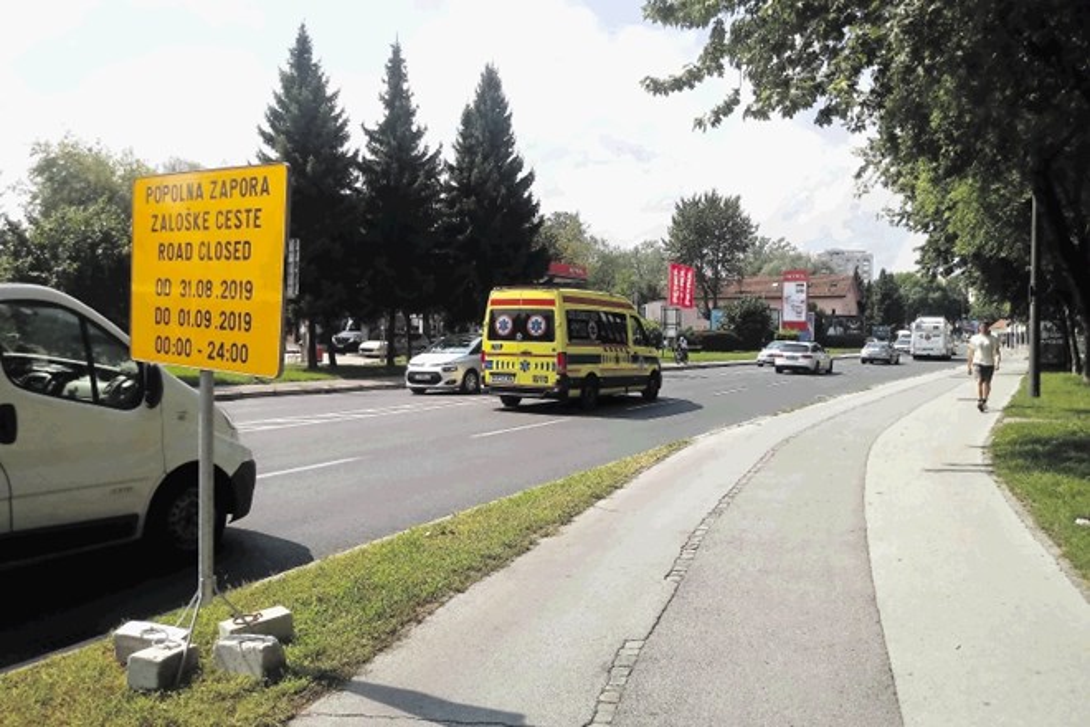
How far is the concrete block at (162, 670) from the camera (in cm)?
385.9
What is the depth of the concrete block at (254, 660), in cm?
399.6
